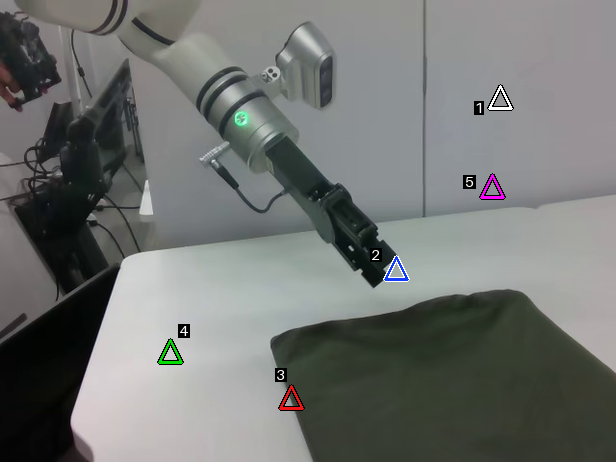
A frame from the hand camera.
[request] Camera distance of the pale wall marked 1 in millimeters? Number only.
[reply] 822
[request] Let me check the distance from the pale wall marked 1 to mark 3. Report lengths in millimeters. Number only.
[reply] 571
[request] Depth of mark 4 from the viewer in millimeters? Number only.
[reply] 527
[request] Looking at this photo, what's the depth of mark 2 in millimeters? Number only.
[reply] 680
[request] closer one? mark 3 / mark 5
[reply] mark 3
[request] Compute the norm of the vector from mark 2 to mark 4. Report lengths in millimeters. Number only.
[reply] 280
